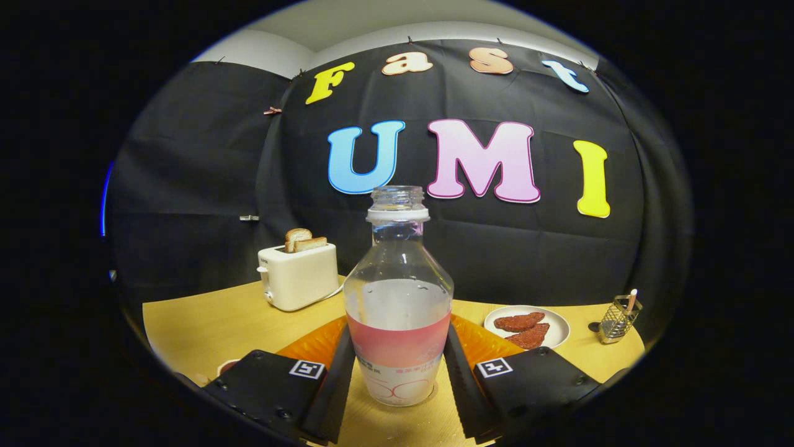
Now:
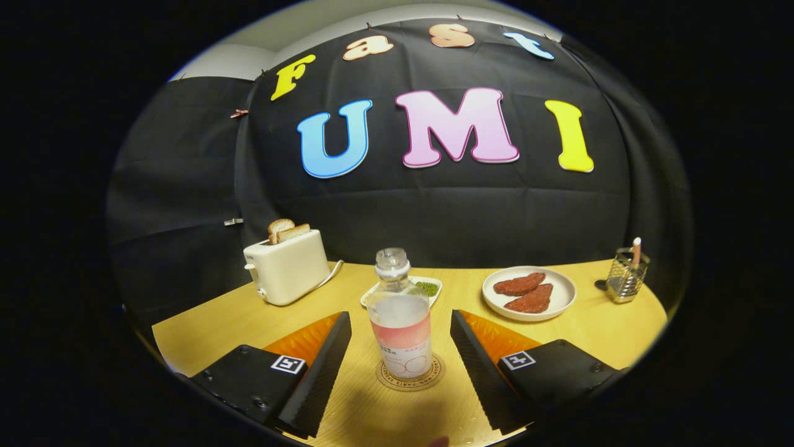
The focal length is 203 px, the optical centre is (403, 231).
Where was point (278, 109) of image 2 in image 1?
[312, 115]
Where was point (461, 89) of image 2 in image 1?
[494, 122]
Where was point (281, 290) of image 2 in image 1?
[289, 296]
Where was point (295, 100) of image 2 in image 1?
[329, 109]
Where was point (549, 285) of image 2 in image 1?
[546, 325]
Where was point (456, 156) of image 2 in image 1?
[479, 192]
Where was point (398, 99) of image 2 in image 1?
[431, 125]
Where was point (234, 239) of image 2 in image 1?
[246, 234]
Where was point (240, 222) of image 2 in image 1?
[255, 220]
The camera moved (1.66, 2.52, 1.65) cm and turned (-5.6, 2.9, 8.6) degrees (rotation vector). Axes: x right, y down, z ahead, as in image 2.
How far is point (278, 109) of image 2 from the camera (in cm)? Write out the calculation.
Match in image 1: (312, 115)
Lens distortion: too large to triangulate
Depth by eye ≈ 65.2 cm
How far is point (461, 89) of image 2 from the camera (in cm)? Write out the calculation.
Match in image 1: (494, 122)
Lens distortion: too large to triangulate
Depth by eye ≈ 44.6 cm
